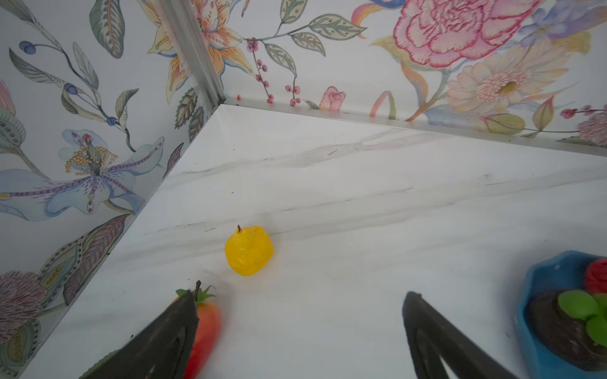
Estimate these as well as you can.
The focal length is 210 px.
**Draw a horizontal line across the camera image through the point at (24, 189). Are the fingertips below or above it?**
below

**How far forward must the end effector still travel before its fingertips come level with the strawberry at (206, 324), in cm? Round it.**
6

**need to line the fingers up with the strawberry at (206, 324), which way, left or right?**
left

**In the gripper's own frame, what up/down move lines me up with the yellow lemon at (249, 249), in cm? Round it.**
down: 8

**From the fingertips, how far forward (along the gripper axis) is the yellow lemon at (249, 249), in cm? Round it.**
12

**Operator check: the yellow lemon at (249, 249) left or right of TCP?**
left

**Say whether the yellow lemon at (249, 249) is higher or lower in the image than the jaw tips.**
higher

